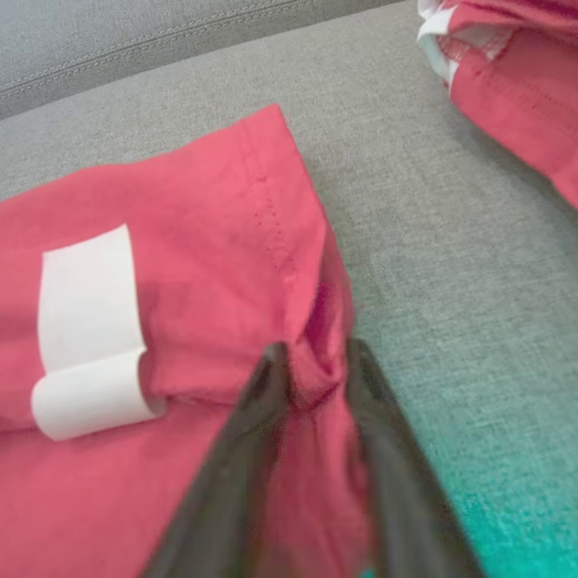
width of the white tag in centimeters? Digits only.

2.5

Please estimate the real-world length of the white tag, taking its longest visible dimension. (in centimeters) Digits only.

4.9

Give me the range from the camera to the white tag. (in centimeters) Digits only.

9.5

